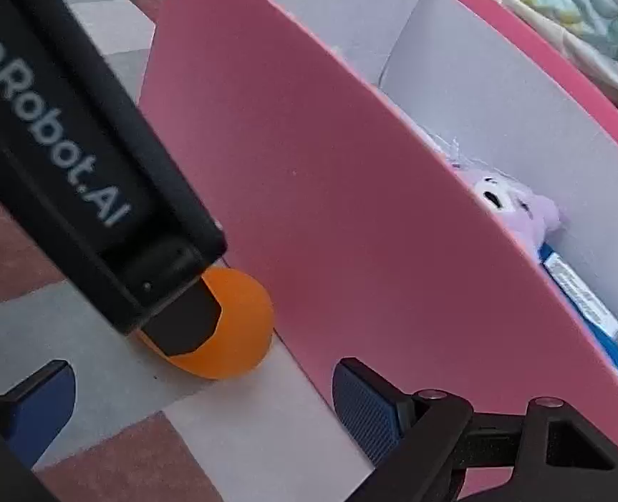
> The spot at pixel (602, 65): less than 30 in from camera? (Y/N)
Y
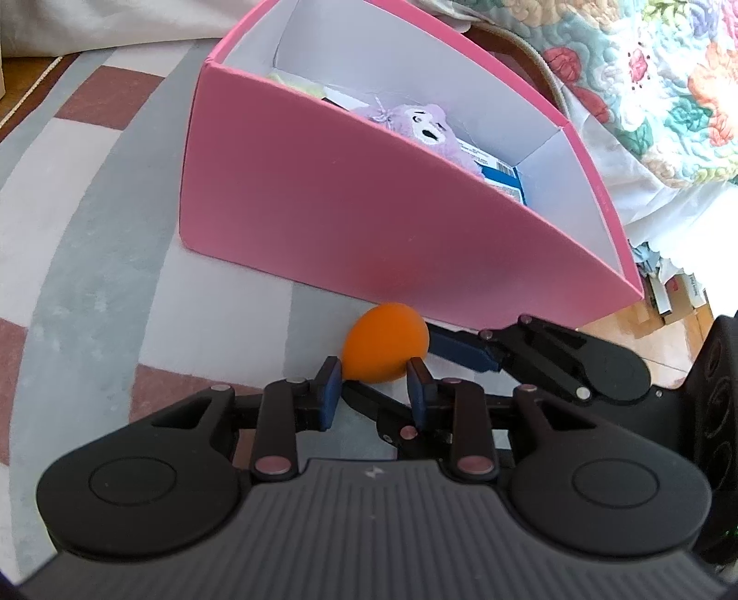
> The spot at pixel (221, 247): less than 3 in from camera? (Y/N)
N
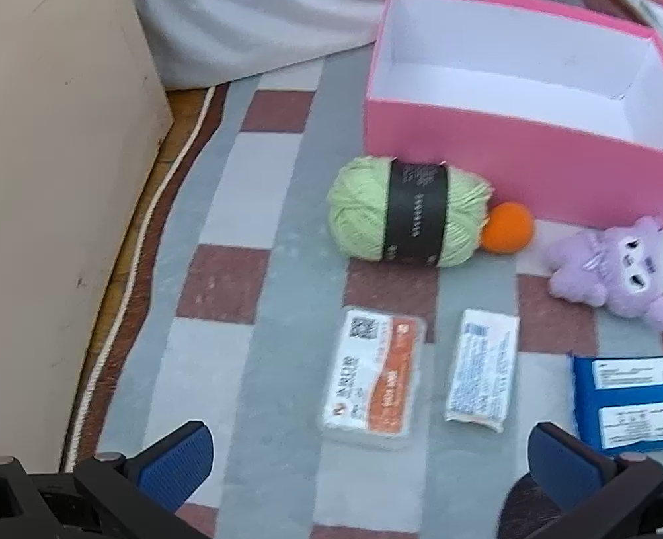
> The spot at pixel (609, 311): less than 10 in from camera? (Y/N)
N
